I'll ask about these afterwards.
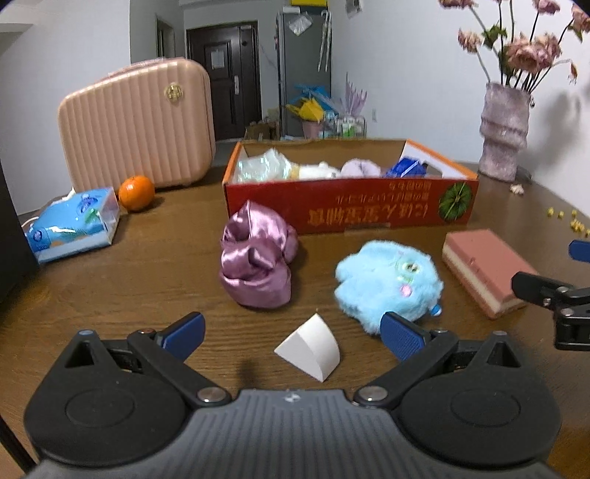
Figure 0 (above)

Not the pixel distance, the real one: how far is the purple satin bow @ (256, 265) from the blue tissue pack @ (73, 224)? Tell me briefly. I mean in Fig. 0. 27.4 cm or so.
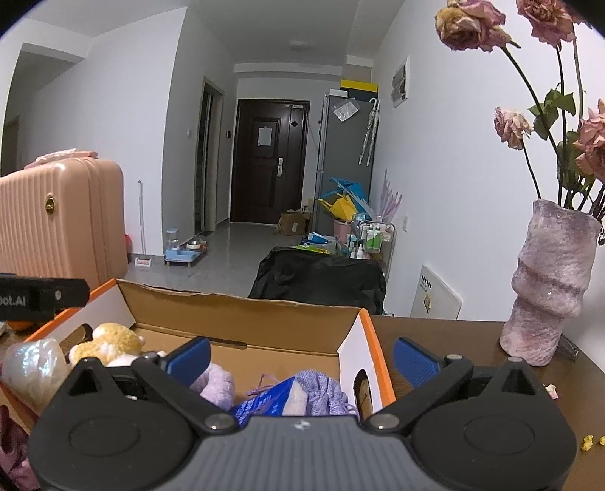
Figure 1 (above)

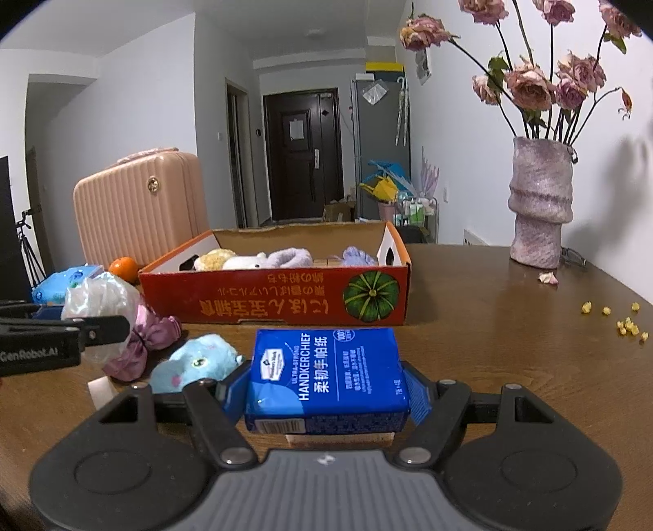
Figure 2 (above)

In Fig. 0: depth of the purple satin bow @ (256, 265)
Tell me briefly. 20.4 cm or so.
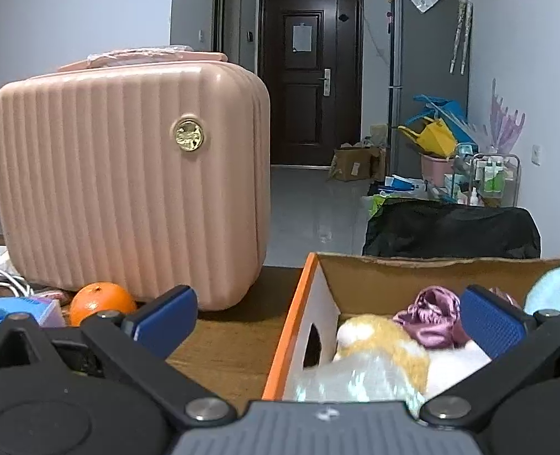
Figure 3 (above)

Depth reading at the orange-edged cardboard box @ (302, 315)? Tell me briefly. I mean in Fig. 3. About 28.1 cm from the camera.
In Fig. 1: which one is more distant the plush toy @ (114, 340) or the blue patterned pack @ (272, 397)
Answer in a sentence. The more distant is the plush toy.
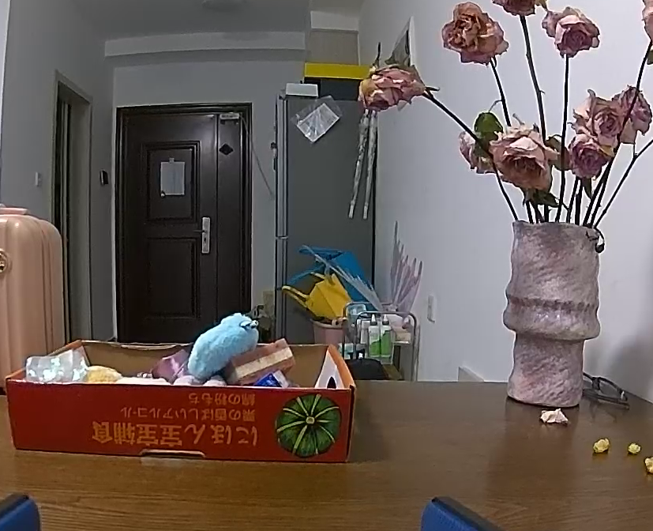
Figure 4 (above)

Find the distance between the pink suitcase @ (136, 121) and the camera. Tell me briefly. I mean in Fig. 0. Approximately 38.0 cm.
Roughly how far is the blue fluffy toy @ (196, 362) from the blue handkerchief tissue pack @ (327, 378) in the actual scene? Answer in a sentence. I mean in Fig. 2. My estimate is 12.8 cm.
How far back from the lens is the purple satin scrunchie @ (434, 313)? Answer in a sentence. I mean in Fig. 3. The purple satin scrunchie @ (434, 313) sits about 31.9 cm away.
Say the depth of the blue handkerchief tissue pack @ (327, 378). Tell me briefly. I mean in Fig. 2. Roughly 12.2 cm from the viewpoint.
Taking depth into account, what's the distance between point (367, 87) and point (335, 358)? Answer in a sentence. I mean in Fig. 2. My estimate is 310.3 cm.
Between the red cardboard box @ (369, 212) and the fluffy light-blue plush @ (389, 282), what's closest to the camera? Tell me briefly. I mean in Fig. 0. Going with the fluffy light-blue plush.
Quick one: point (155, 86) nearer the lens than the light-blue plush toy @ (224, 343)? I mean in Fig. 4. Nope
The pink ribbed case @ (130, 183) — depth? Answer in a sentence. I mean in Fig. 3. I'd say 35.1 cm.
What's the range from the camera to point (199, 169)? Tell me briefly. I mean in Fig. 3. Approximately 33.7 cm.
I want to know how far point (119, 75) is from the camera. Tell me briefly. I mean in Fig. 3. Approximately 32.2 cm.
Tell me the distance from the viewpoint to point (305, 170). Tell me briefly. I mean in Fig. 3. 451.3 cm, roughly.
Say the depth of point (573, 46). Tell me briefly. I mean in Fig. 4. Roughly 58.4 cm from the viewpoint.
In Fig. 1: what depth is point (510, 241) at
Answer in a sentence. It's roughly 66.0 cm from the lens.
